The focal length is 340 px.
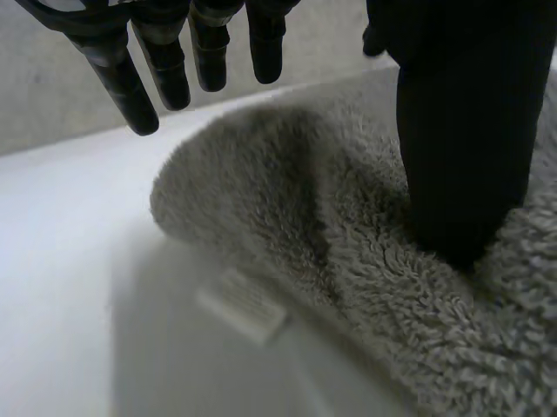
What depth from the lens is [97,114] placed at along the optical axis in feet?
1.91

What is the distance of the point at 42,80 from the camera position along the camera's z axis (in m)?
0.53

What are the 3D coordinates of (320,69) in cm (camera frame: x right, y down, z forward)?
(8.9, -30.5, 73.3)

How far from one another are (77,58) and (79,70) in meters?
0.02

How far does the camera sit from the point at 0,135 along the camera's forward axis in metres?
0.53

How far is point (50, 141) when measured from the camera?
564 millimetres

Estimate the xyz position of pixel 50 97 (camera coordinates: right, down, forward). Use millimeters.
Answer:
(-367, -183, 544)

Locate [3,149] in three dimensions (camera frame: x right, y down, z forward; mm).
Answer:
(-440, -99, 541)

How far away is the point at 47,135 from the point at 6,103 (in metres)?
0.07

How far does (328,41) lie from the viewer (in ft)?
2.35

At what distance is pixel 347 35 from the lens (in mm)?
732

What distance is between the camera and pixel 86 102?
56.8 centimetres

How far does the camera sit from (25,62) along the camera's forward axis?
1.690 feet

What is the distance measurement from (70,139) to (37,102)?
0.231 feet

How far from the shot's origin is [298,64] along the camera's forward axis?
27.83 inches
